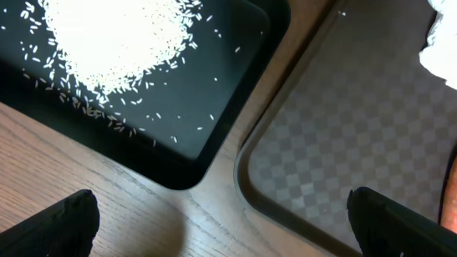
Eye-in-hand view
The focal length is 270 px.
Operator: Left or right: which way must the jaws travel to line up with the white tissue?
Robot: right
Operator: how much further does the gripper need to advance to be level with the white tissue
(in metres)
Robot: 0.168
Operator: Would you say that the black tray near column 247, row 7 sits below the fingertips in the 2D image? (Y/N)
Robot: N
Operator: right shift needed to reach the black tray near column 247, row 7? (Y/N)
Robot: Y
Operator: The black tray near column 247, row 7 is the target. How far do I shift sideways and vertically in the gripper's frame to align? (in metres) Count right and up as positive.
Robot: [0.024, 0.046]
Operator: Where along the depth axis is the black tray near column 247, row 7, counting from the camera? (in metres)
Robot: 0.247
